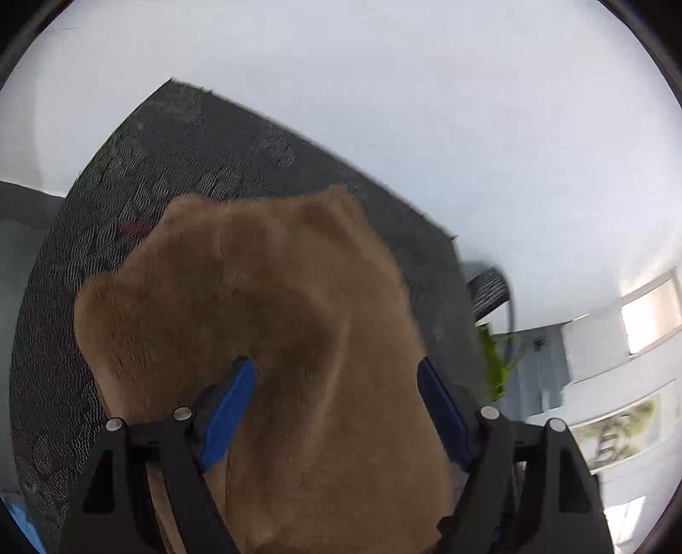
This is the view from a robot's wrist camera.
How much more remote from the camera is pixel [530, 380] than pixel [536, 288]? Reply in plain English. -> Roughly 948 mm farther from the camera.
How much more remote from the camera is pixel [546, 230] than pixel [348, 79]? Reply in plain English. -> Roughly 348 mm farther from the camera.
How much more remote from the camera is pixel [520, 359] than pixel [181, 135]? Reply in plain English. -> Roughly 1956 mm farther from the camera.
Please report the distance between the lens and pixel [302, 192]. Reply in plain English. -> The depth is 341 mm.
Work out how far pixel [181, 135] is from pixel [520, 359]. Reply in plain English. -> Around 3036 mm.
